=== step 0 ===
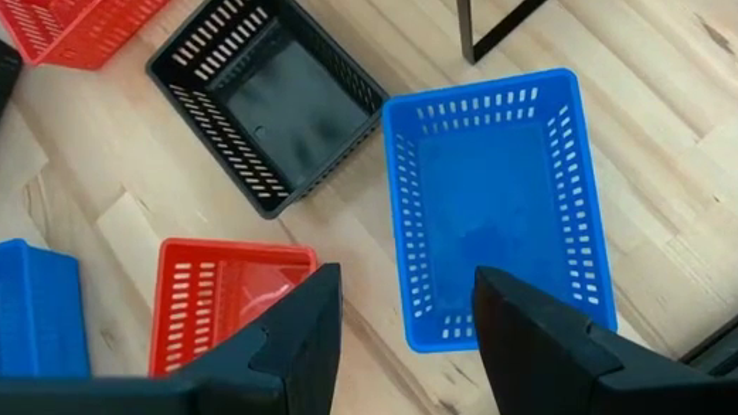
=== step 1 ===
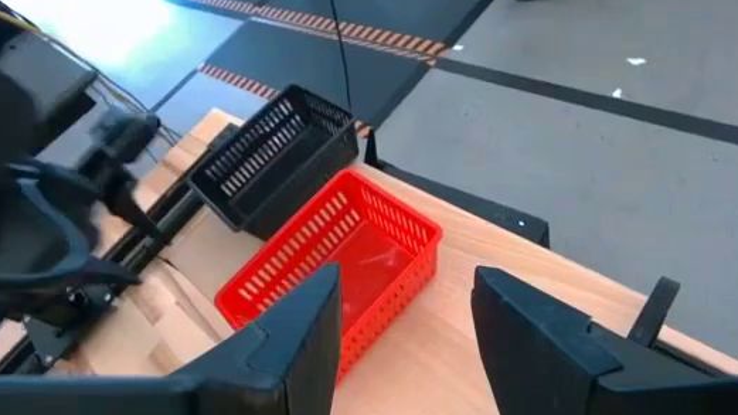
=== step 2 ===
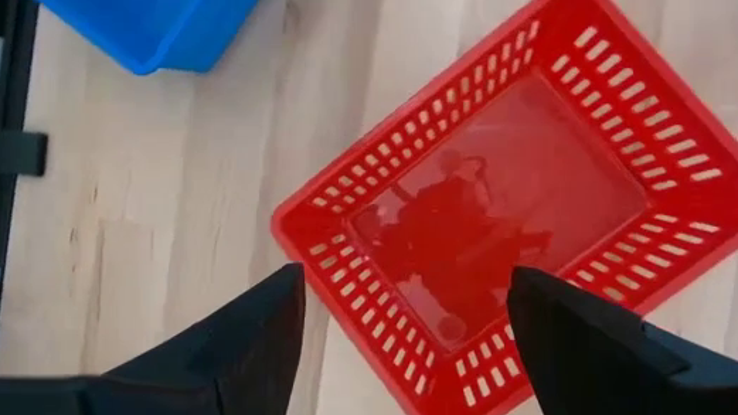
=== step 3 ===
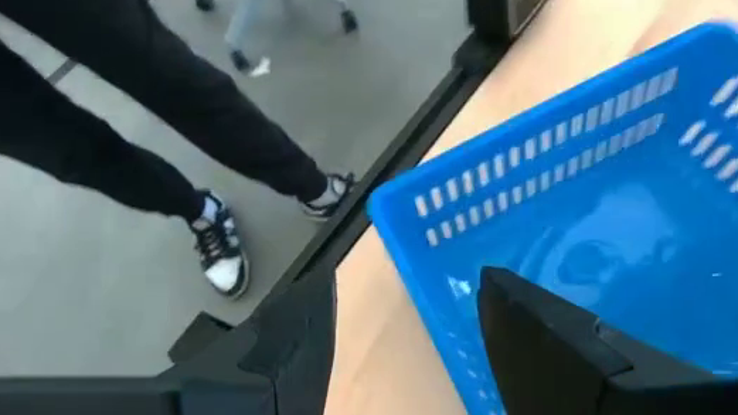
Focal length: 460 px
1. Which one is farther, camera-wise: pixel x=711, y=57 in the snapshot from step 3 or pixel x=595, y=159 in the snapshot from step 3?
pixel x=595, y=159 in the snapshot from step 3
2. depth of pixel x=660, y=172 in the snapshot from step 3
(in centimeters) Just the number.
20.5
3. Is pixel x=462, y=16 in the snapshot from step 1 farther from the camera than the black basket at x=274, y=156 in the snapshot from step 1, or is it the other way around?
pixel x=462, y=16 in the snapshot from step 1
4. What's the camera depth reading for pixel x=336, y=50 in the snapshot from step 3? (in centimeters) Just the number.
143.6
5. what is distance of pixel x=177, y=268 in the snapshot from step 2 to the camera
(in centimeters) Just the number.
25.2
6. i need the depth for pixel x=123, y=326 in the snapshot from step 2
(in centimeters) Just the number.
25.6
